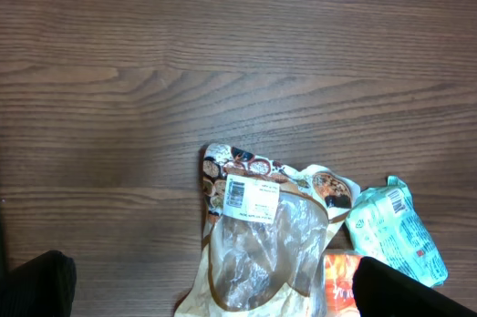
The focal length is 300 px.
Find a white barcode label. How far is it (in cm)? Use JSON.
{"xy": [252, 194], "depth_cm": 27.0}
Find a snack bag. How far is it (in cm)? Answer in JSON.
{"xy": [389, 235], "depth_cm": 31.2}
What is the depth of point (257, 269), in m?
0.282
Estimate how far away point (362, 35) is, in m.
0.322
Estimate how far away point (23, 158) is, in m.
0.295
